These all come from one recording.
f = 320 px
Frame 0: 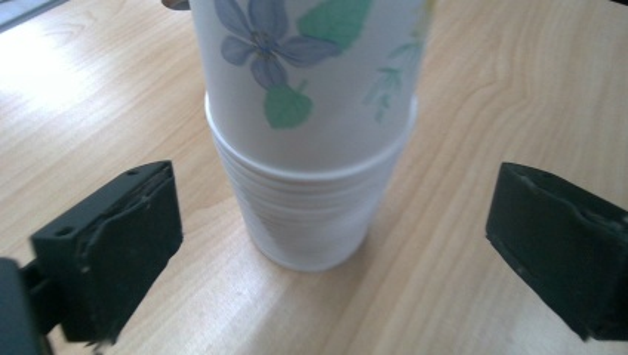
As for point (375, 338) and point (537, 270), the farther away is point (375, 338).
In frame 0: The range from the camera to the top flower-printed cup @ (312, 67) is 2.7 inches.
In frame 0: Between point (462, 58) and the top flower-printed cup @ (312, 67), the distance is 10.1 inches.
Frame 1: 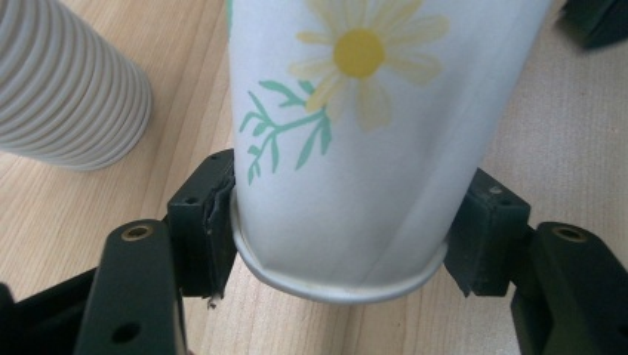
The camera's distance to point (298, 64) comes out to 1.5 inches.
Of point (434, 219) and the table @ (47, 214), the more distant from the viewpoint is the table @ (47, 214).
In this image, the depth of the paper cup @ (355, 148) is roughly 1.7 inches.
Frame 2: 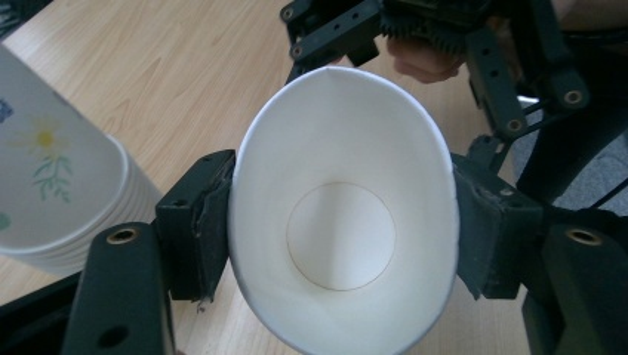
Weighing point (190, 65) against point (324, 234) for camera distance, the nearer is point (324, 234).
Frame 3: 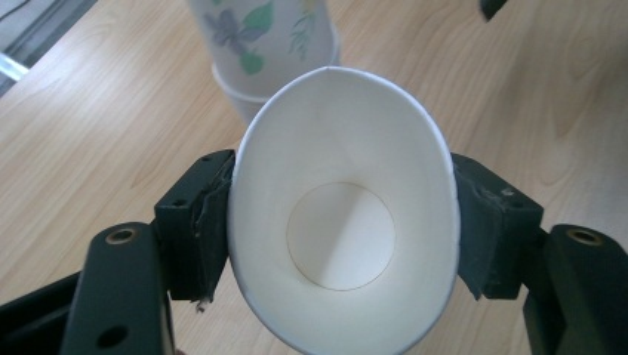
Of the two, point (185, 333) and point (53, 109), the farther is point (53, 109).
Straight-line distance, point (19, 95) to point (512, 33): 19.2 inches.
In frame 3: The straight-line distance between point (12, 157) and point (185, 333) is 9.9 inches.
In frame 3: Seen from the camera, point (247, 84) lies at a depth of 6.4 inches.
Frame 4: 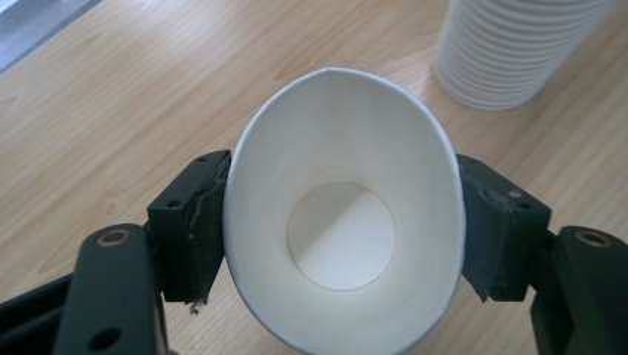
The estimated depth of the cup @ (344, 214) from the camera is 5.9 inches.
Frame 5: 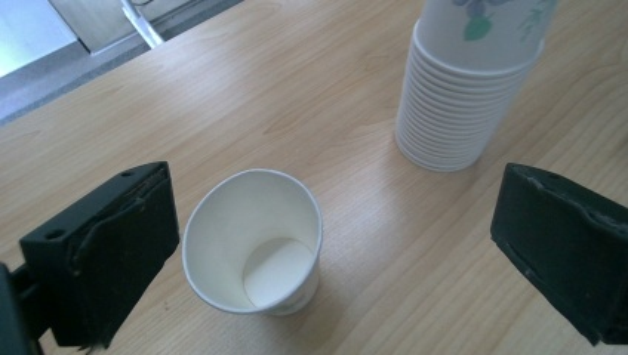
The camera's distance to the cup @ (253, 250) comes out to 9.3 inches.
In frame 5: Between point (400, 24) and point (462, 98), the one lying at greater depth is point (400, 24).
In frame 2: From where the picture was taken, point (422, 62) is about 6.9 inches away.
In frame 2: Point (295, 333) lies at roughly 3.3 inches from the camera.
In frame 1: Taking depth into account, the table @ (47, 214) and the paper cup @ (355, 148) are 8.2 inches apart.
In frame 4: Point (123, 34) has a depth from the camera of 11.6 inches.
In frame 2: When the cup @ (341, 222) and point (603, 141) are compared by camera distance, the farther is point (603, 141).
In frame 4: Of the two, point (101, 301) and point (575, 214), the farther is point (575, 214).
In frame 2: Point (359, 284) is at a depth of 4.8 inches.
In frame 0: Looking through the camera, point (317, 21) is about 2.4 inches away.
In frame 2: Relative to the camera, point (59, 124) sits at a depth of 5.1 inches.
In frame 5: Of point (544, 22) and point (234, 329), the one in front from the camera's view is point (544, 22).
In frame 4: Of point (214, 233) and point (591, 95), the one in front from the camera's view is point (214, 233).
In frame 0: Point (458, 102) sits 9.7 inches from the camera.
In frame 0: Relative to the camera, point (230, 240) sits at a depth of 7.3 inches.
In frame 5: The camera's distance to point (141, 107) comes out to 13.2 inches.
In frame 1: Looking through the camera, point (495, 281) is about 2.6 inches away.
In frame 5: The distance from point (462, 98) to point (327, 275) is 5.6 inches.
